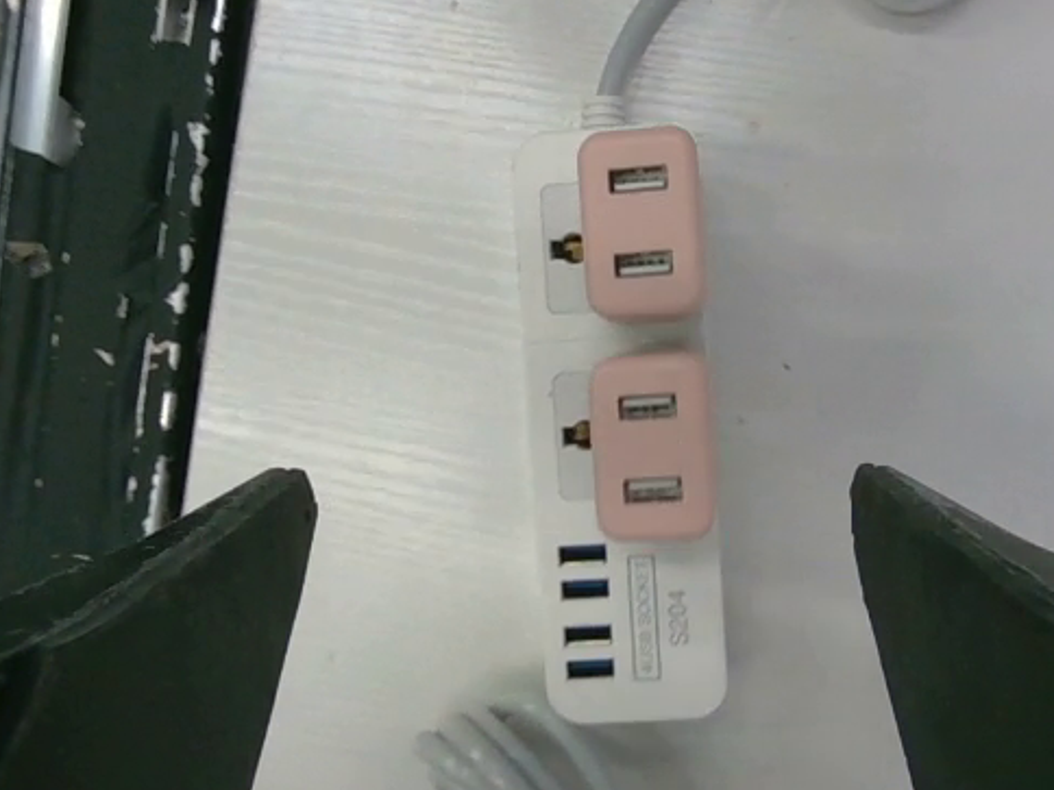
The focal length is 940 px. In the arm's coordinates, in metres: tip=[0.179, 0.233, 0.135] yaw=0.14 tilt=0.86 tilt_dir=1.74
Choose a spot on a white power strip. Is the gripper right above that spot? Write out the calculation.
White power strip: pixel (626, 630)
Spot straight below the gripper: (585, 448)
Offset right in the image ≈ 0.010 m
Offset up in the image ≈ -0.053 m
Image right, in the arm's axes = (cos(yaw), sin(yaw)) = (cos(0.14), sin(0.14)) = (0.990, 0.140)
Image up, in the arm's axes = (-sin(yaw), cos(yaw)) = (-0.140, 0.990)
Move = offset right × image right + offset up × image up = 0.010 × (0.990, 0.140) + (-0.053) × (-0.140, 0.990) = (0.017, -0.051) m
Target = tip + move = (0.179, 0.233) + (0.017, -0.051) = (0.196, 0.182) m
Distance to move = √(0.017² + (-0.051)²) = 0.054 m
Lined up (within 0.02 m)? 0.054 ≥ 0.02, so no
